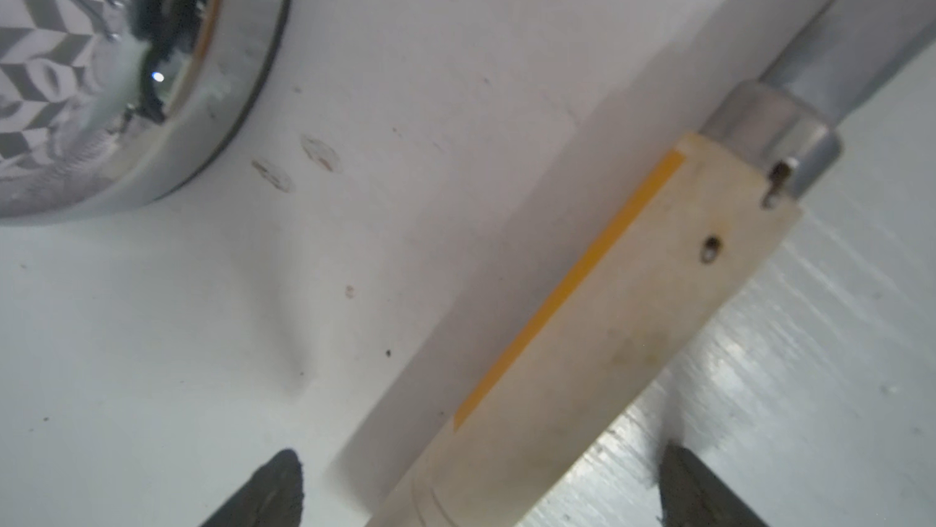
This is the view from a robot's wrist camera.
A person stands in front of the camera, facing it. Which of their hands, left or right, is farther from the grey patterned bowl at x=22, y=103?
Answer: Left.
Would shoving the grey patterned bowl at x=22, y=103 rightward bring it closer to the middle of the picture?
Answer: Yes.
